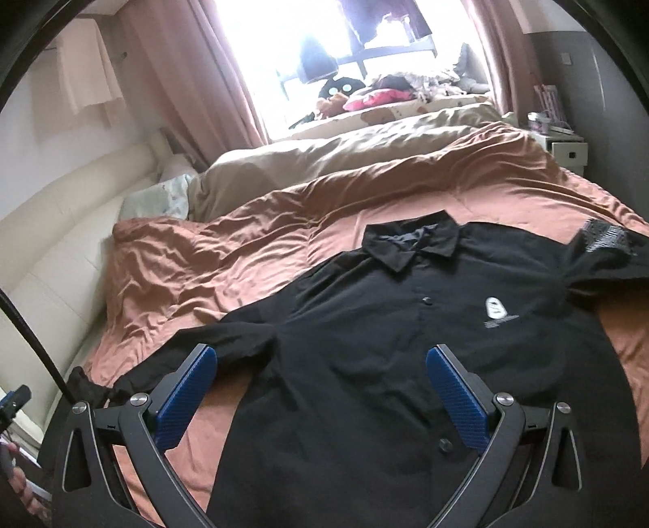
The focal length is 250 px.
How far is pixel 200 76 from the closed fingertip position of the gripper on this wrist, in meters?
1.501

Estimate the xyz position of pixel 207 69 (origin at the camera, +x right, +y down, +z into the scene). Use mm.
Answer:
(-589, -1083, 920)

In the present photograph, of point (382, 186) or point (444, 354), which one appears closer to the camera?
point (444, 354)

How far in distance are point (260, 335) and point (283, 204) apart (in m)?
0.518

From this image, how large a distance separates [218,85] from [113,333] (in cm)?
124.9

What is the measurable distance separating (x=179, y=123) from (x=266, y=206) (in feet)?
3.200

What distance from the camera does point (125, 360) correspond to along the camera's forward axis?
16.18 inches

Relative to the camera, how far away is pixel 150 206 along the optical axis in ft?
3.236

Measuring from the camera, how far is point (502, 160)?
47.7 centimetres

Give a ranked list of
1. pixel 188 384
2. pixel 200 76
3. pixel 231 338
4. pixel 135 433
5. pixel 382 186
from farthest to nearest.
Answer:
pixel 200 76
pixel 382 186
pixel 231 338
pixel 188 384
pixel 135 433

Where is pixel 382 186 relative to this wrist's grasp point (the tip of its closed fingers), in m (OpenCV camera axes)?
(0.170, -0.276, 0.518)

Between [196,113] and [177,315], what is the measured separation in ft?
3.857

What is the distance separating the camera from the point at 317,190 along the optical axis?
0.715 metres

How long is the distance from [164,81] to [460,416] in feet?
5.530

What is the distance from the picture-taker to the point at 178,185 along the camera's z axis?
41.55 inches

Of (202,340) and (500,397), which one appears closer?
(500,397)

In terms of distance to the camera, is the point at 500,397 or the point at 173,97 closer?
the point at 500,397

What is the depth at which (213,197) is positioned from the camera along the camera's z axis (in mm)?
1029

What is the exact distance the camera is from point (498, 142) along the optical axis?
19.61 inches

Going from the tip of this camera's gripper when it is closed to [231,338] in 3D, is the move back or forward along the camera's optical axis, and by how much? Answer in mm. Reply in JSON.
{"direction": "forward", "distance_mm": 203}

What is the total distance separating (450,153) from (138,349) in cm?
89.6

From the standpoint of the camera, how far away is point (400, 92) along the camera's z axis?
121.2cm

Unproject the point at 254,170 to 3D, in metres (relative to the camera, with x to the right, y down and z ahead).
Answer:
(-0.274, -0.442, 0.994)

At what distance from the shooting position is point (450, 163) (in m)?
0.568

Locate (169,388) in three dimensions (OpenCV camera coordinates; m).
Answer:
(-0.056, 0.042, 0.076)

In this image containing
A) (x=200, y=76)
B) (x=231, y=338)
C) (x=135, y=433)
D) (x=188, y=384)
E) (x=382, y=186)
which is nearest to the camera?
(x=135, y=433)

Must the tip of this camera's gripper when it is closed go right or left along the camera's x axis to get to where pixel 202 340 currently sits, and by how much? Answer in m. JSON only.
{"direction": "left", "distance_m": 0.173}
